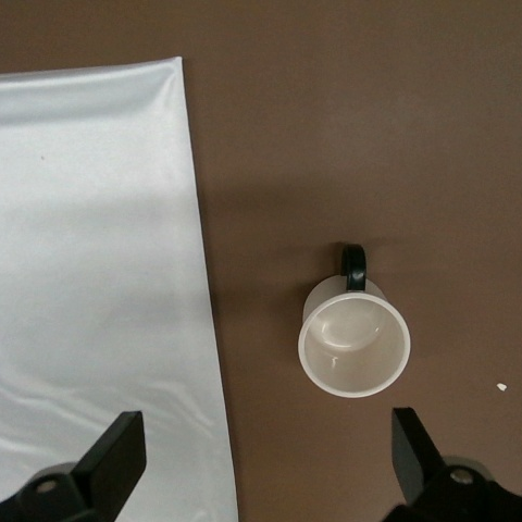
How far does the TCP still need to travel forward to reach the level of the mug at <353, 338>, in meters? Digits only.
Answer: 0.275
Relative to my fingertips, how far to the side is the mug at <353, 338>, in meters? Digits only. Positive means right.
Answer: +0.073
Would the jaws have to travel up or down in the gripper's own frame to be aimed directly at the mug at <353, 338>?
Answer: down
